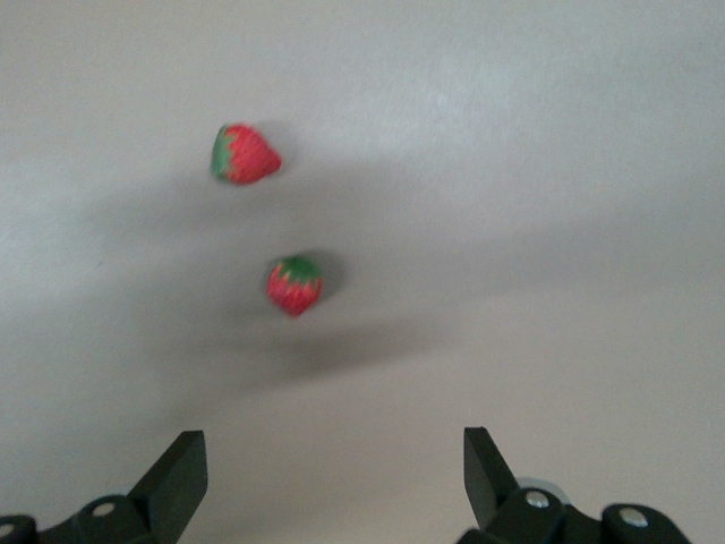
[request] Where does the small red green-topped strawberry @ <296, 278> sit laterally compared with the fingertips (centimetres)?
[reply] From here, 2.9 centimetres left.
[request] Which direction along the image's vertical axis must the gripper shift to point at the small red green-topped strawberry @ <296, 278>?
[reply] It's up.
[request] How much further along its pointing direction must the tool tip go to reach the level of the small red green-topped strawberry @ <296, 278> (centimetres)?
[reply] Estimated 10.1 centimetres.
